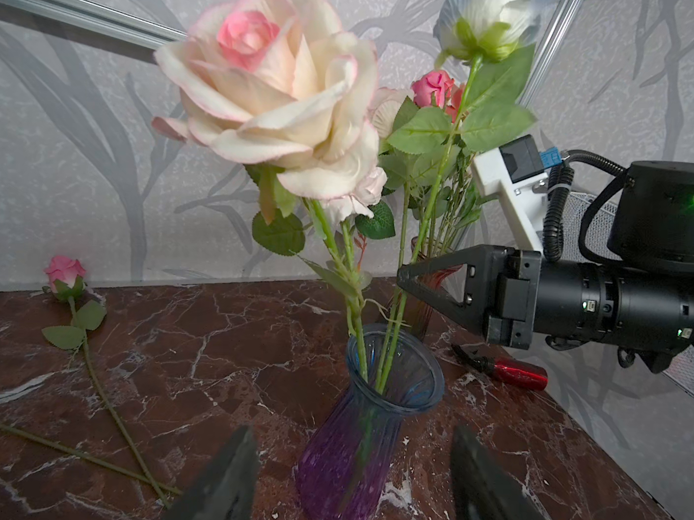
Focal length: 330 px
Question: If the camera fired its flash, would the cream rose @ (273, 76) catch more of that light than the purple vase? Answer in JSON.
Answer: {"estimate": "yes"}

Question: If two balls were rolled at equal speed straight from the camera, one to the cream rose @ (273, 76) and one to the purple vase, which object would be hit later, the cream rose @ (273, 76) or the purple vase? Answer in JSON.
Answer: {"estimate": "the purple vase"}

